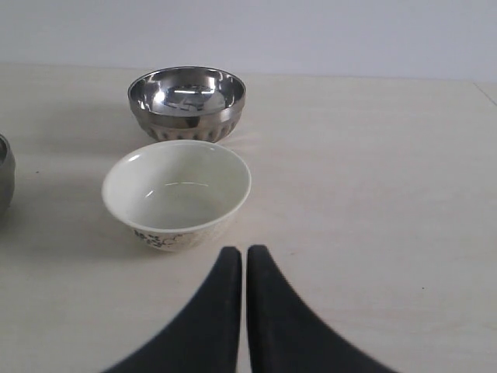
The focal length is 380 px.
Question: I need the approach-axis distance from the fingertips to the white bowl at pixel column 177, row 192.
a) 38.6 centimeters
b) 57.4 centimeters
c) 25.9 centimeters
d) 85.3 centimeters
Answer: c)

Question: Is the target, the white bowl, left or right of where the fingers are?
a) right
b) left
Answer: b)

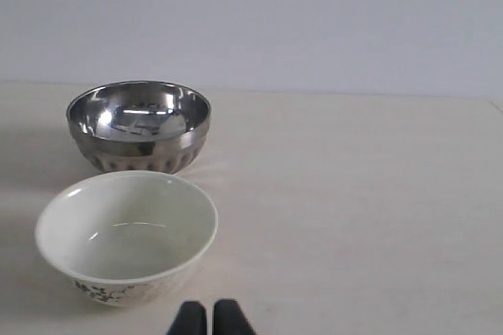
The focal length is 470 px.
Question: I need the approach-axis distance from the fingertips to the dimpled steel bowl at pixel column 139, row 122.
a) 39.1 centimeters
b) 10.4 centimeters
c) 20.2 centimeters
d) 5.4 centimeters
Answer: a)

Question: Is the target, the white bowl at pixel column 126, row 235, left or right of where the fingers are?
a) left
b) right
Answer: a)

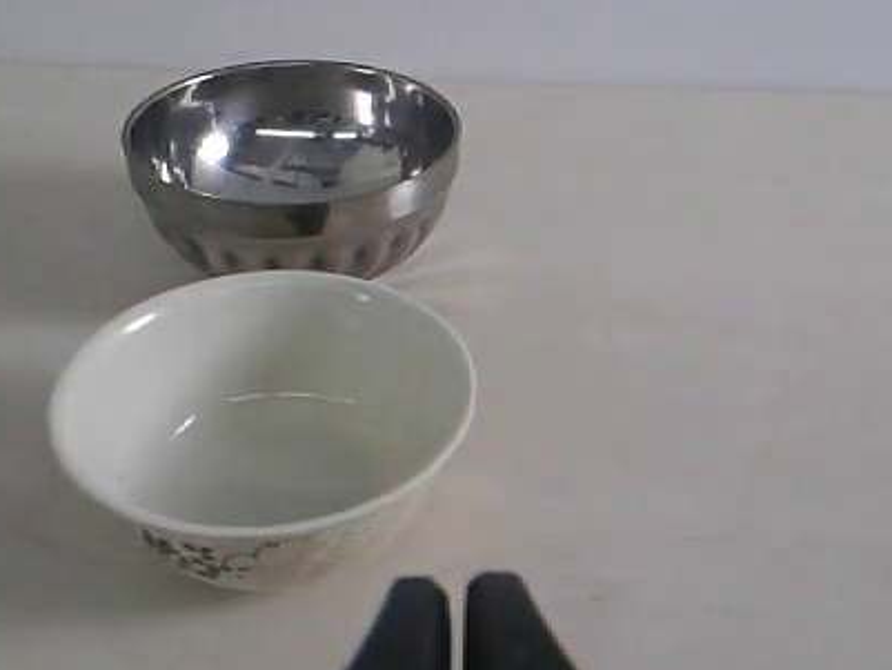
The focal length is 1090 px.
Question: I need the approach-axis distance from the fingertips to the white bowl at pixel column 263, row 419.
a) 52.5 centimeters
b) 36.9 centimeters
c) 26.0 centimeters
d) 74.5 centimeters
Answer: c)

Question: Is the target, the dimpled bowl at pixel column 292, row 159, left or right of where the fingers are?
a) left
b) right
Answer: a)

